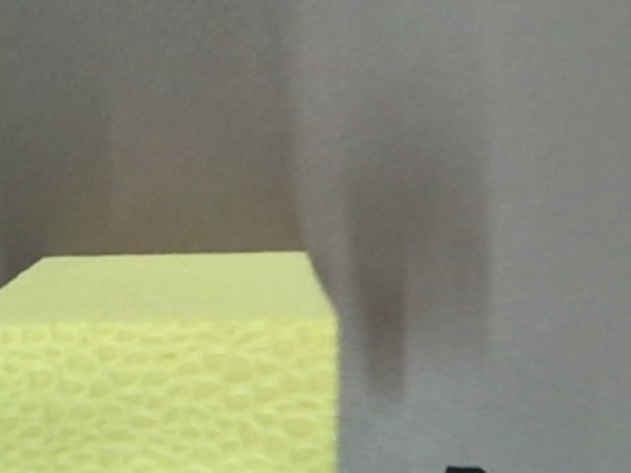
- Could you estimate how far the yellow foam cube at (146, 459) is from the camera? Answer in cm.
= 11.6
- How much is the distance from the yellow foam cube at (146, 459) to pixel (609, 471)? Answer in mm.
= 126
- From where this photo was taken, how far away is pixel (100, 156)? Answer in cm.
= 17.3
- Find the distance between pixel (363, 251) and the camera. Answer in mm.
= 181
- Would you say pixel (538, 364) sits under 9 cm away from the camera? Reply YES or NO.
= NO
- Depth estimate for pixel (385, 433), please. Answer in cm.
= 18.8
